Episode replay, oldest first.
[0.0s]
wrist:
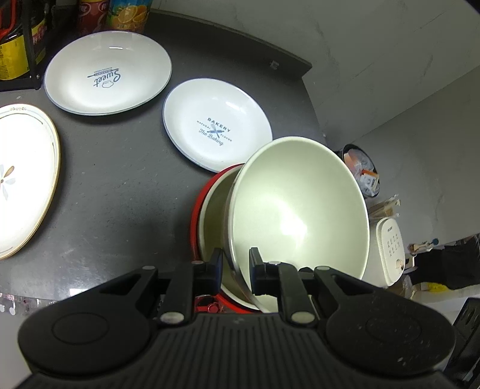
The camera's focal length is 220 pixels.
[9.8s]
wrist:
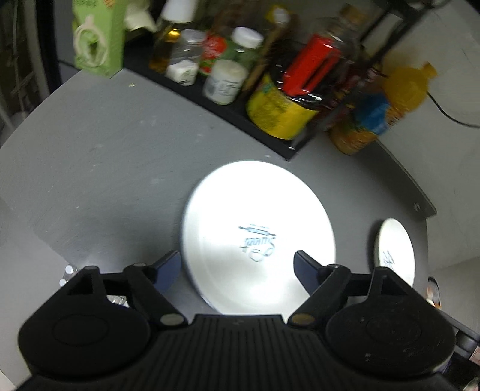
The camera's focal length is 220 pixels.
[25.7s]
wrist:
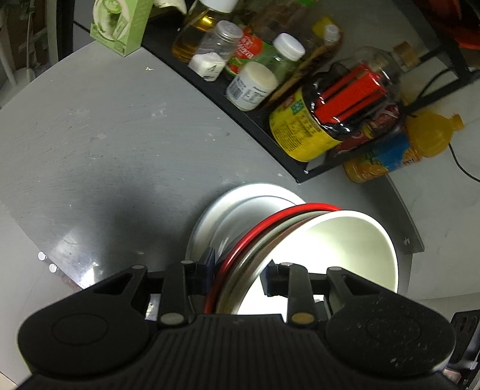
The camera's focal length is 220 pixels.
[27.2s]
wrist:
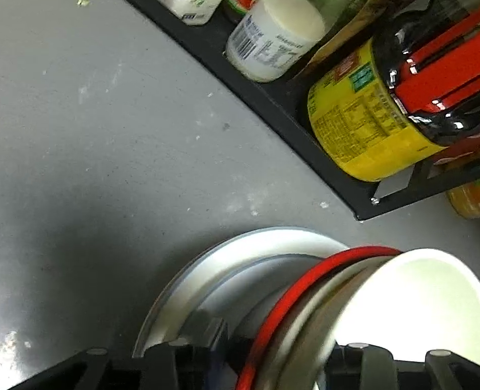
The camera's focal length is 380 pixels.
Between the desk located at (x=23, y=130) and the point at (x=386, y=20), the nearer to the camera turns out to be the desk located at (x=23, y=130).
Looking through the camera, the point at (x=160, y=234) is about 22 centimeters away.
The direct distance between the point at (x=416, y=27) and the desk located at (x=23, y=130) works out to 25 centimeters.
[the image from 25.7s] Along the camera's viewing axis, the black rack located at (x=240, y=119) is 30 centimeters out.
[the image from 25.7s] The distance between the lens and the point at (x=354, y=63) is 20 centimeters.
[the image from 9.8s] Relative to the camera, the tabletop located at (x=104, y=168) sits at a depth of 24 centimeters.
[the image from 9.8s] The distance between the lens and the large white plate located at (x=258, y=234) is 28 centimeters.
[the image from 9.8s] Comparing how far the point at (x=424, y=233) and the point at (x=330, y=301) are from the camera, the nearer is the point at (x=330, y=301).
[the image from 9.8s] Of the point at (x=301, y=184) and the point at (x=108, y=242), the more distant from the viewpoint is the point at (x=301, y=184).
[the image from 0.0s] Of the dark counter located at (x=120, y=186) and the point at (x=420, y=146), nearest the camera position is the dark counter located at (x=120, y=186).
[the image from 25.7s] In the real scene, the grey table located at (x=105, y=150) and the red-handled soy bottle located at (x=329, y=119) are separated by 27 centimeters, point to point.
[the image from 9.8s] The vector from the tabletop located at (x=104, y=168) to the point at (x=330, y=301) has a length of 27 centimeters.
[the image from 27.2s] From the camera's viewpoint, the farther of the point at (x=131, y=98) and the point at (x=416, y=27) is the point at (x=131, y=98).
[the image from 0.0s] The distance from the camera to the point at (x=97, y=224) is 21 centimeters.
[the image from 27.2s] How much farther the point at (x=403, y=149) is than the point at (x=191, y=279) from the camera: 6 centimeters.
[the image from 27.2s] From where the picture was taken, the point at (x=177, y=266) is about 22 centimeters away.
